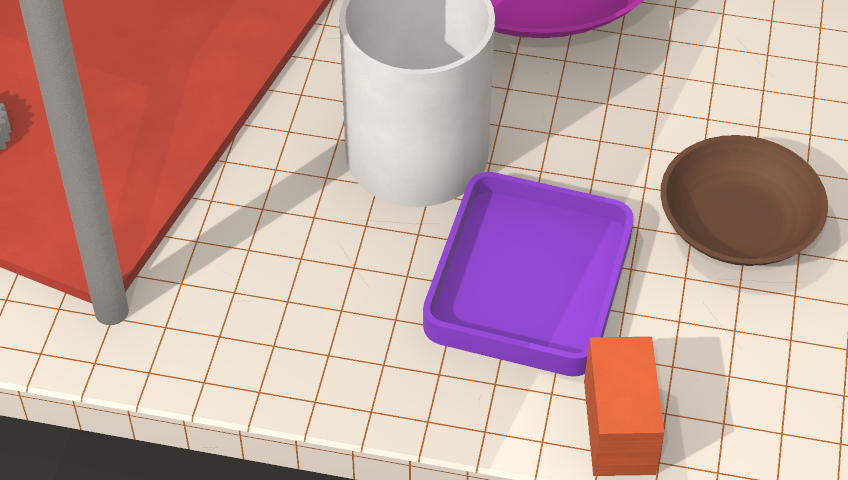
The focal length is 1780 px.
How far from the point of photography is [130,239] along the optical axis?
2.958 ft

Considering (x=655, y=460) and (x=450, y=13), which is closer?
(x=655, y=460)

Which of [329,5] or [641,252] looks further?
[329,5]

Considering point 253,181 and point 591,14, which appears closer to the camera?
point 253,181

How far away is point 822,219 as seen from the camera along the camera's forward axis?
0.896 metres

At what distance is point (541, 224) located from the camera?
91.5 cm

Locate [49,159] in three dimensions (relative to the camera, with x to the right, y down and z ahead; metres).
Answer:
(-0.196, -0.042, 0.935)

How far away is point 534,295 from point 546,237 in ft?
0.123

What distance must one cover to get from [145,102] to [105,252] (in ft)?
0.484

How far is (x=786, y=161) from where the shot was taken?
92.5 centimetres

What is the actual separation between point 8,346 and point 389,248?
195mm

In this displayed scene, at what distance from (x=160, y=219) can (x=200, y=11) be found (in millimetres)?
151

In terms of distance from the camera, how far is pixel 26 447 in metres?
1.665

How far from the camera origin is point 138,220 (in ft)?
2.983

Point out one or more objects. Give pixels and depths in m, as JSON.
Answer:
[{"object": "block", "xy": [623, 406], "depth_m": 0.807}]

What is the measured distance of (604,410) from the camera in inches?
31.71

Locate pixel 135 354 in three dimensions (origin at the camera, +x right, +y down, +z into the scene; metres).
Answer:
(-0.140, 0.056, 0.868)

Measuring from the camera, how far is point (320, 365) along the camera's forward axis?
2.836 feet
